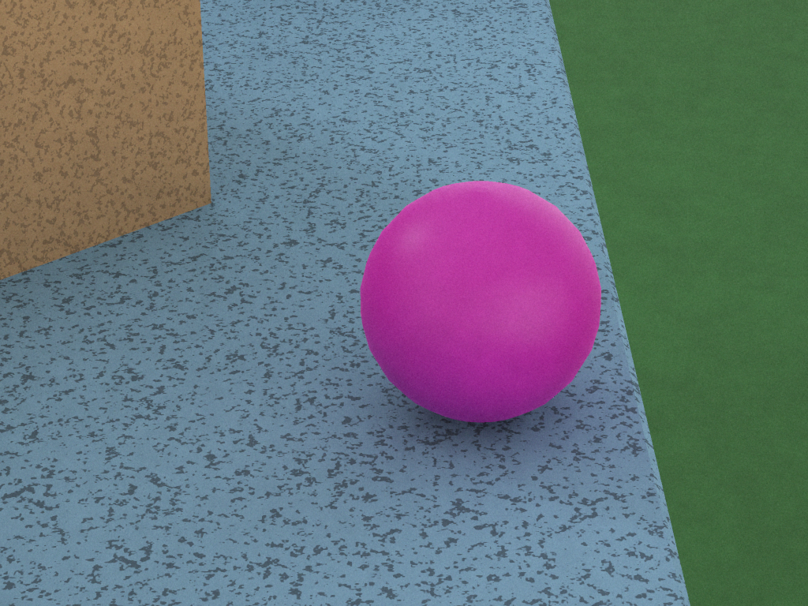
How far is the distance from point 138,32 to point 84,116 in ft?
0.092

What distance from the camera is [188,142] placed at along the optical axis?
58.2 centimetres

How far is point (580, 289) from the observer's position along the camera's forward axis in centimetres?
45.2

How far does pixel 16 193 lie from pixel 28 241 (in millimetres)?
15

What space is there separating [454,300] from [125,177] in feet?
0.526

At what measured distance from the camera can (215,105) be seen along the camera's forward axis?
2.204 ft

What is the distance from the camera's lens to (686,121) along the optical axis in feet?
10.488

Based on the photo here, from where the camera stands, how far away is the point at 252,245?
568 millimetres

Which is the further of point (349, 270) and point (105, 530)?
point (349, 270)

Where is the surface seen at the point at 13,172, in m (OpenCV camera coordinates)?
(-0.106, -0.035, 0.541)

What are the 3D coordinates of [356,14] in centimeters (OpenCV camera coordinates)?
(-1.8, -11.0, 75.9)

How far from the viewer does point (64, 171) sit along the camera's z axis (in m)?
0.553

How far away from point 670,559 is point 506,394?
0.056 metres

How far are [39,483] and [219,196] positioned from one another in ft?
0.550

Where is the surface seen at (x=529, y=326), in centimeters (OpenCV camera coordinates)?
(2.8, 0.5, 44.4)

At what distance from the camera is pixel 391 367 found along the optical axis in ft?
1.502

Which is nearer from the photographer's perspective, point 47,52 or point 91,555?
point 91,555

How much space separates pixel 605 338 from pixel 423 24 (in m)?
0.264

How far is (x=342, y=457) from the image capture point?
0.461 meters

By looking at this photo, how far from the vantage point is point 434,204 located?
17.94 inches
